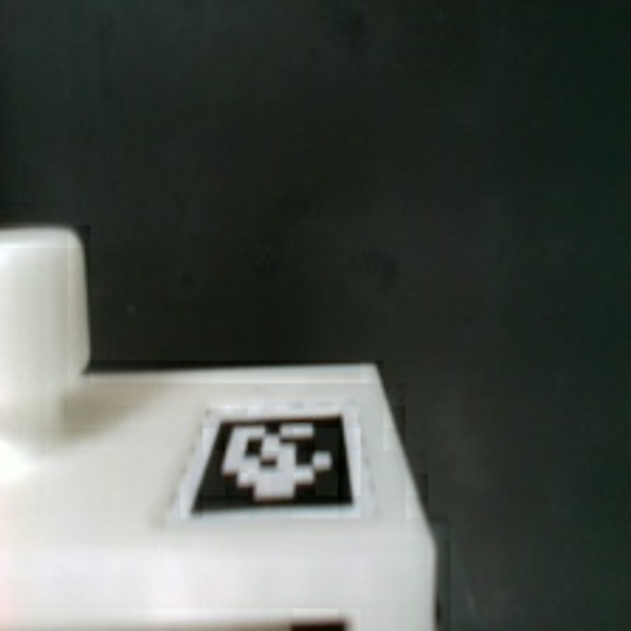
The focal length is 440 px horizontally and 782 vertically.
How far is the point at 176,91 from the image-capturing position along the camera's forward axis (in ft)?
0.403

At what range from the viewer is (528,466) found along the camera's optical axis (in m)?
0.142

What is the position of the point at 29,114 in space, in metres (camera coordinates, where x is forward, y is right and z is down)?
(0.123, -0.080, -0.030)

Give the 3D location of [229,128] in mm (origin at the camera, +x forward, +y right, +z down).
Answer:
(125, -25, -29)

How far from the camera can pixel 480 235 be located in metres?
0.131

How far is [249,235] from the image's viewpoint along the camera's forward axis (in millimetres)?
129

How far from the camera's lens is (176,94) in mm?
123

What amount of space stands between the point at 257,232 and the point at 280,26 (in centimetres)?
3.2

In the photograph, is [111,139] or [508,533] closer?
[111,139]

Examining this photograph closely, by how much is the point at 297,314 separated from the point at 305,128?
31mm

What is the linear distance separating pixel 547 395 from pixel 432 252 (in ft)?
0.149

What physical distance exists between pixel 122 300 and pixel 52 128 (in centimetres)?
3.2

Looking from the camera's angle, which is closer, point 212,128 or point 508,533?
point 212,128

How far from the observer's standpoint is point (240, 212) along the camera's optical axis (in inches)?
5.05

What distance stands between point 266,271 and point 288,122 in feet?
0.082

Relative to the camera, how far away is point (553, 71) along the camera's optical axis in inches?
4.90

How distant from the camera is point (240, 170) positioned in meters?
0.126

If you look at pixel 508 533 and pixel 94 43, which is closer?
pixel 94 43

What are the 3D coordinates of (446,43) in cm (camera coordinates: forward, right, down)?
(12.3, 3.5, -4.1)

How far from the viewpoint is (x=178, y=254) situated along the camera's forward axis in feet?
0.425
